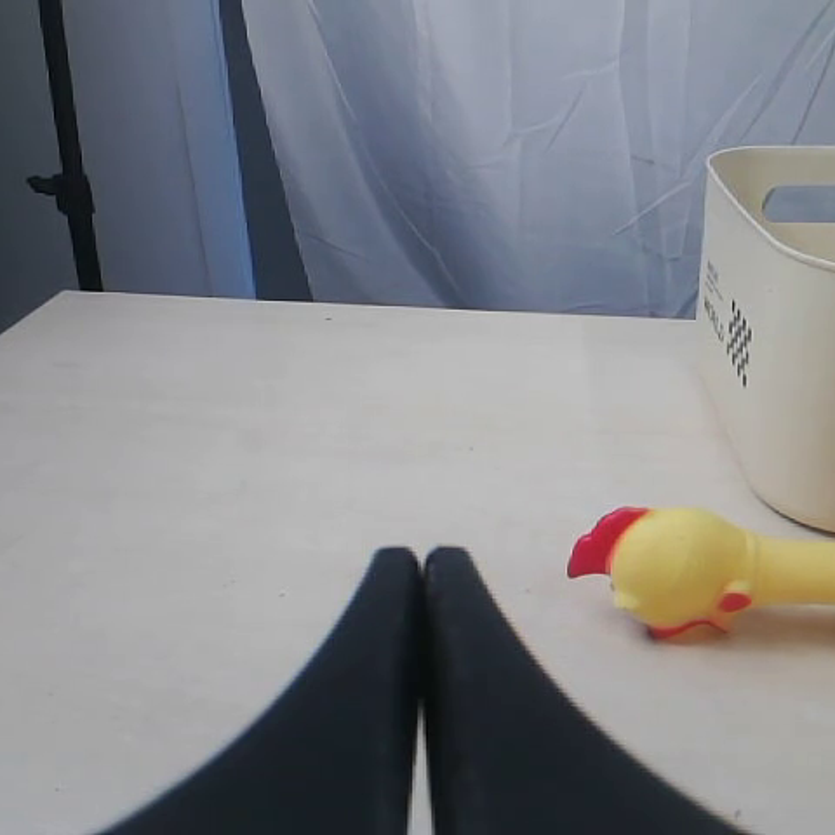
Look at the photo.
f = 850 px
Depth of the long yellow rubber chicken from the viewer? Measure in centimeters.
About 35.0 cm
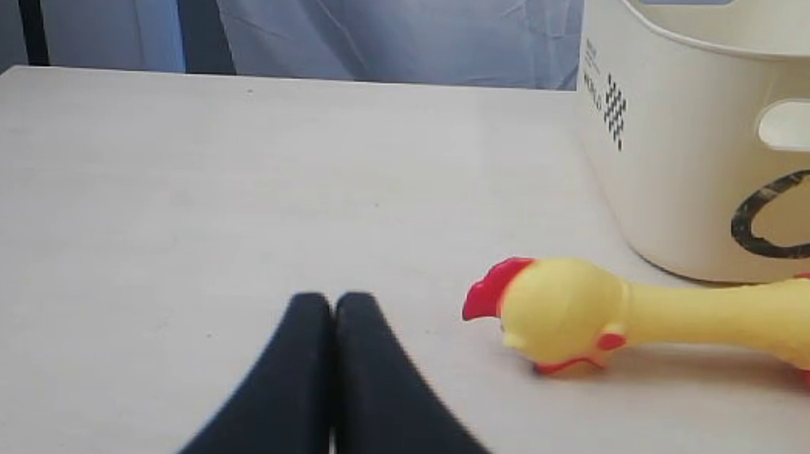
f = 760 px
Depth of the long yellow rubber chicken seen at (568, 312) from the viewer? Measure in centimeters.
About 35.0 cm
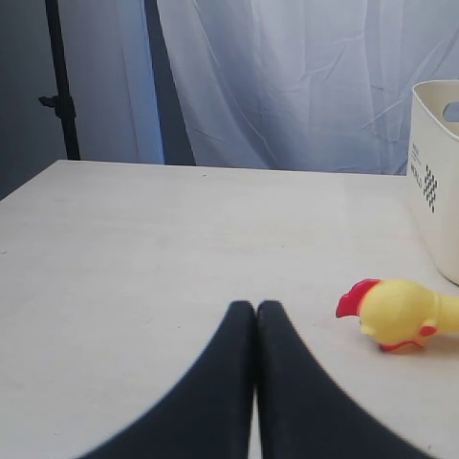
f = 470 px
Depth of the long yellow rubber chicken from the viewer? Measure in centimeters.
About 35.0 cm
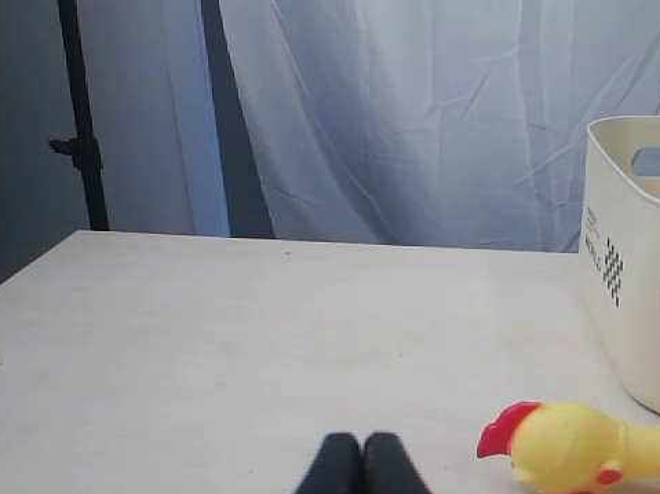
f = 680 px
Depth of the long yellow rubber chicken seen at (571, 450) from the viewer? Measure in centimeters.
About 35.0 cm
